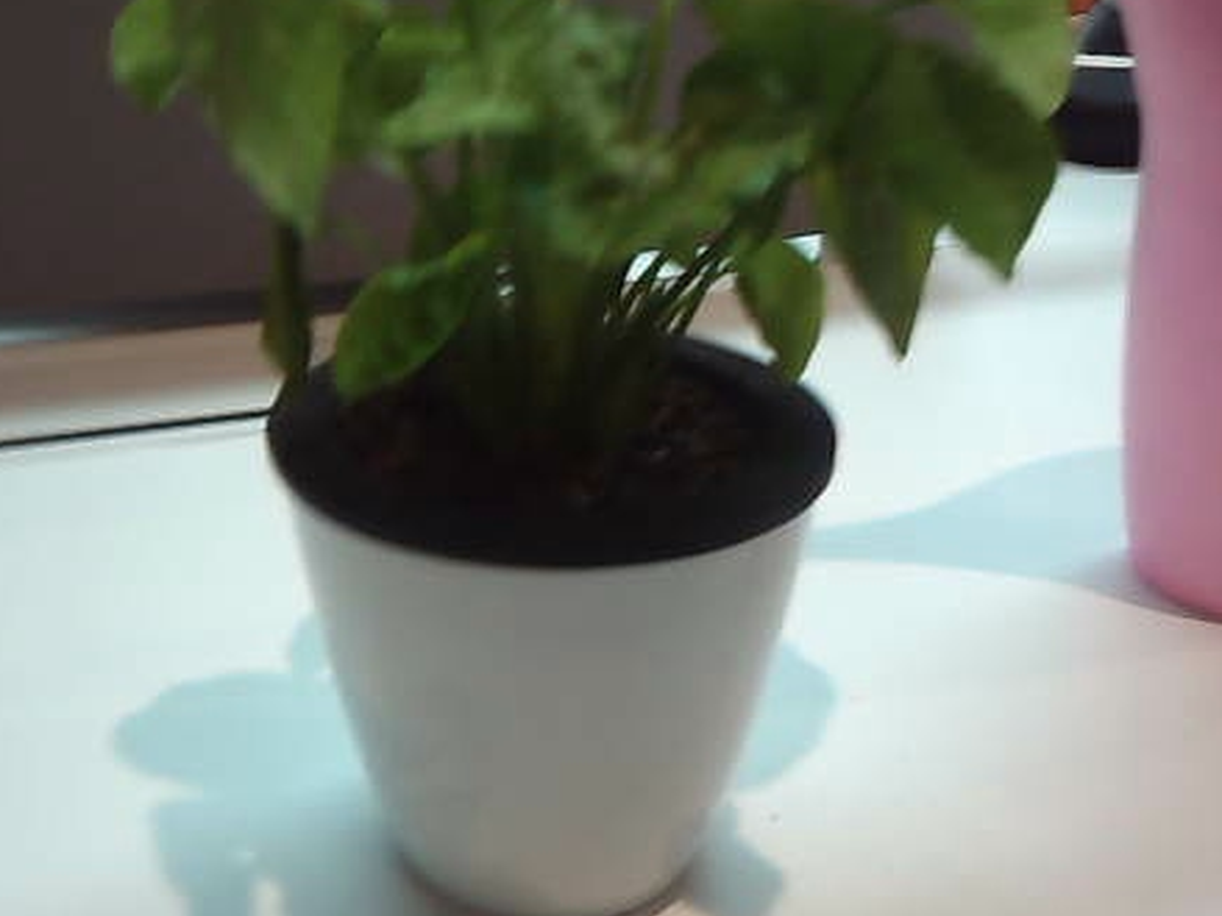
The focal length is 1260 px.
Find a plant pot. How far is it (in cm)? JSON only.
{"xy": [549, 669], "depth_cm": 26.1}
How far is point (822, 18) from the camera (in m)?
0.226
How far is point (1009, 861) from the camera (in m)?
0.354
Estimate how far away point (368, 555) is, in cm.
25.5
